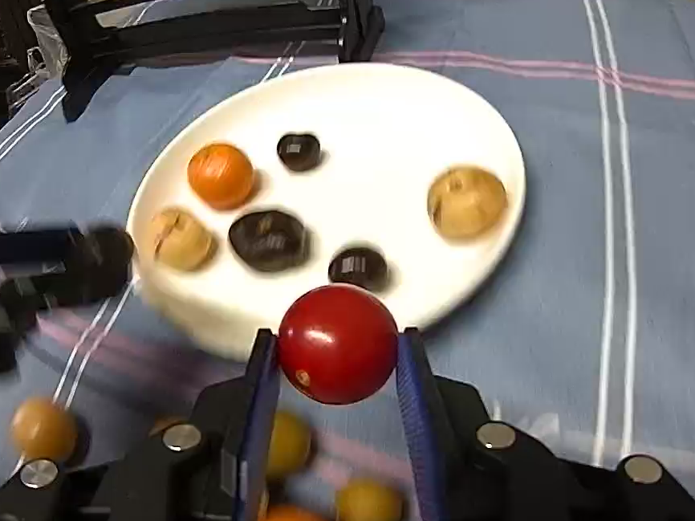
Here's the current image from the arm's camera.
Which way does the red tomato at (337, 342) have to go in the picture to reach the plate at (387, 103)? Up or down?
Up
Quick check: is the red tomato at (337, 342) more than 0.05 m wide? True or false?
False
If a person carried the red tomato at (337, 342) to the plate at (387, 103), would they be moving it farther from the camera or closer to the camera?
Farther
